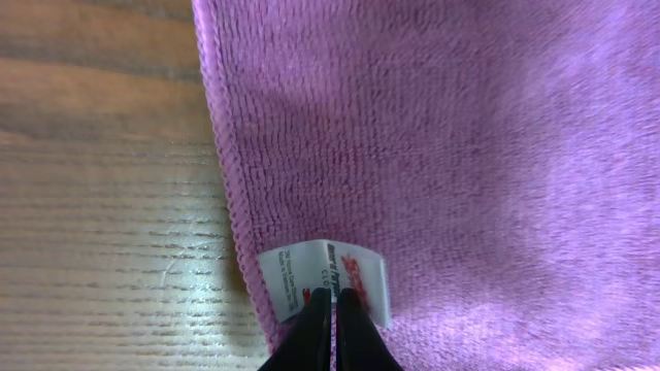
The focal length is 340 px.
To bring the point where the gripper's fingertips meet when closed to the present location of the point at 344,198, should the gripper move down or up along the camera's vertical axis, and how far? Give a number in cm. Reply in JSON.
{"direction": "up", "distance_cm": 3.0}

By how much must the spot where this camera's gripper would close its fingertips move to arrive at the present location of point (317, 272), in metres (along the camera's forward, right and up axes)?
(0.001, -0.004, 0.009)

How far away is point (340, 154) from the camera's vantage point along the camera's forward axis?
9.0 centimetres

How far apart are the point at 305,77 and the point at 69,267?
0.285 ft

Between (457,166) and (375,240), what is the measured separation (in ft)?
0.100

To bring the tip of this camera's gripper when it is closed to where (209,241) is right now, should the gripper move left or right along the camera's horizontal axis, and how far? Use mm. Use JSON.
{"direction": "left", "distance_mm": 35}

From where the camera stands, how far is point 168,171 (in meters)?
0.092

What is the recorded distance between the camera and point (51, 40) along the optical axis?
0.085 metres

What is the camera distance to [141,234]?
95mm

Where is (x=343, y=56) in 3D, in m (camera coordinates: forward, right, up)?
(0.085, 0.003, 0.033)

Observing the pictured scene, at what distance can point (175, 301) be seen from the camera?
10.0 centimetres

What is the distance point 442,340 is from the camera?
100mm

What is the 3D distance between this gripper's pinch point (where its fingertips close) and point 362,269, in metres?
0.014

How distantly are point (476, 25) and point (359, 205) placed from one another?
0.183ft

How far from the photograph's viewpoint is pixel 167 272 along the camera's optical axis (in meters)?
0.098

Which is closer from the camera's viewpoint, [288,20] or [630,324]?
[288,20]

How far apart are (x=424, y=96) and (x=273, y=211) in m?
0.051

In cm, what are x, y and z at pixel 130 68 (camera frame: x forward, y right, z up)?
(8.7, -5.3, 3.1)

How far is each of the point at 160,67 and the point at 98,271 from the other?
0.061 m

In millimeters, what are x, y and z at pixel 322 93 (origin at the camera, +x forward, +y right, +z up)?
(86, -3, 24)

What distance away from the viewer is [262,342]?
0.103 metres

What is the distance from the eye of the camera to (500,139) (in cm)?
9.1
